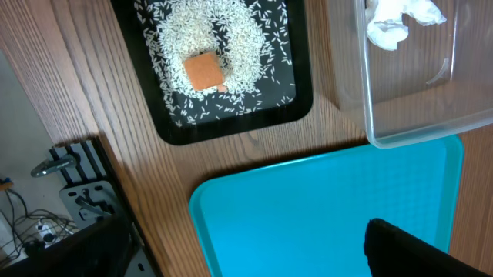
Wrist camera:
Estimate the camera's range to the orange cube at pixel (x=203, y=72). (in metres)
0.28 m

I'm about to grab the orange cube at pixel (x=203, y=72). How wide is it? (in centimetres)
3 cm

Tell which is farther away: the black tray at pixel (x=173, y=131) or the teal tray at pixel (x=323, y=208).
The teal tray

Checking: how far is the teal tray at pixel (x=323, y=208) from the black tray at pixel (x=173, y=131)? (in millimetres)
259 mm

